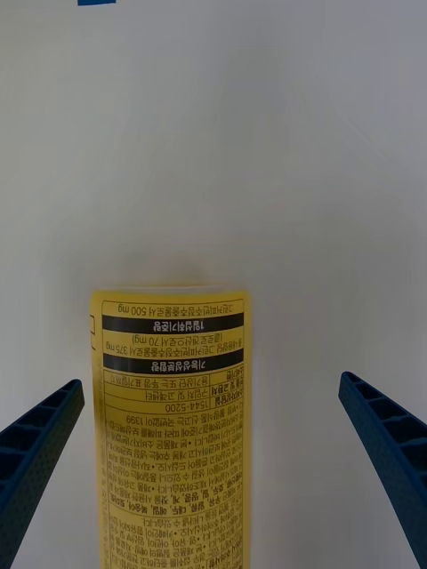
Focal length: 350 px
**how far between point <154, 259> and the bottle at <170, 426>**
~3.3 inches

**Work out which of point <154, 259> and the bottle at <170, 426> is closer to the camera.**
The bottle at <170, 426>

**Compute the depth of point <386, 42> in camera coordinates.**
~6.2 inches

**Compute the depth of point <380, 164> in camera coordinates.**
~6.4 inches

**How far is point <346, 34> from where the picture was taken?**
~6.3 inches

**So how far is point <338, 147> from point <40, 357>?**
~7.2 inches

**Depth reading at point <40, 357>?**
~7.1 inches

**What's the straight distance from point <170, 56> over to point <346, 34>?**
~3.2 inches

